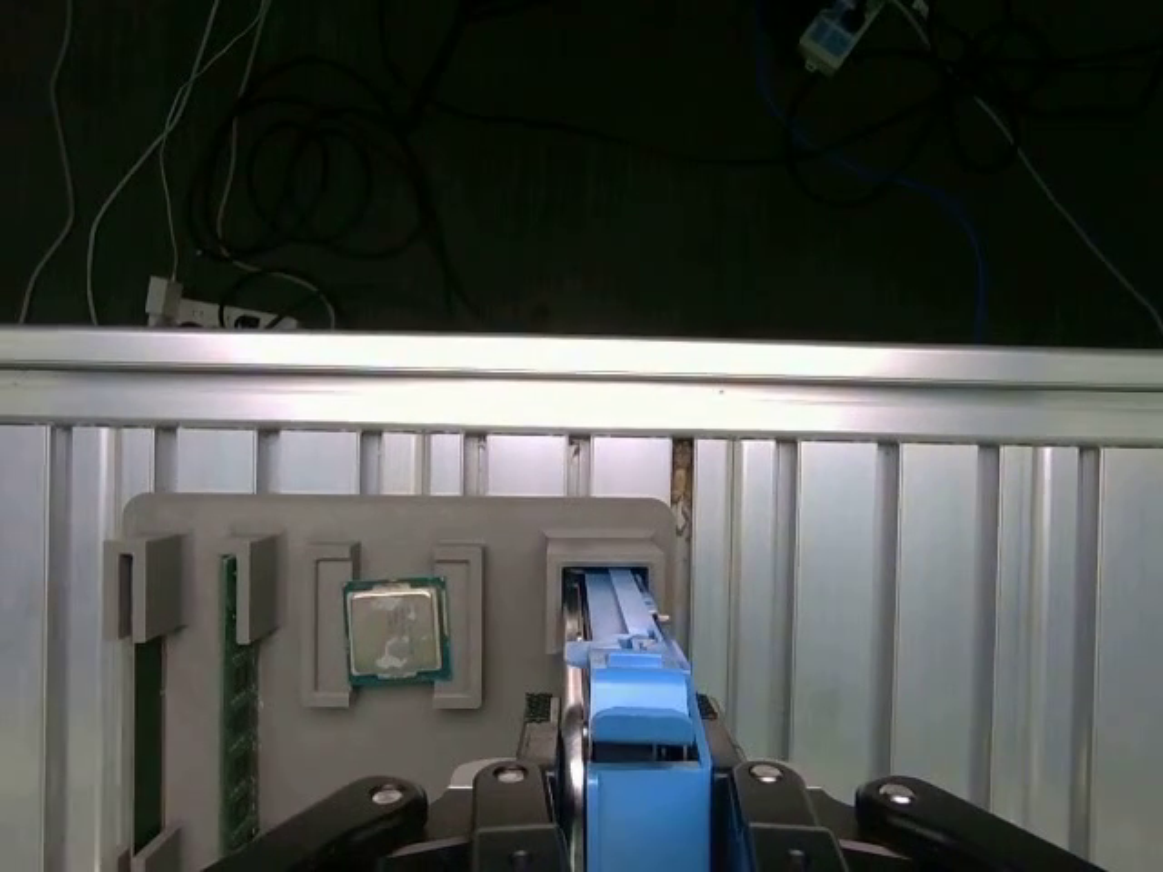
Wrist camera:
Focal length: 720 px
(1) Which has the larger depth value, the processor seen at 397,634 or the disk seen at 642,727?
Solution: The processor.
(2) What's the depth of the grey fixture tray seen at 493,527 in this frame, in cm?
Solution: ~27 centimeters.
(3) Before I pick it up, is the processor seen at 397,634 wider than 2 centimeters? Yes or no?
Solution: Yes.
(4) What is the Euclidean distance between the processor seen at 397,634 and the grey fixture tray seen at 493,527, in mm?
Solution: ~51 millimeters.
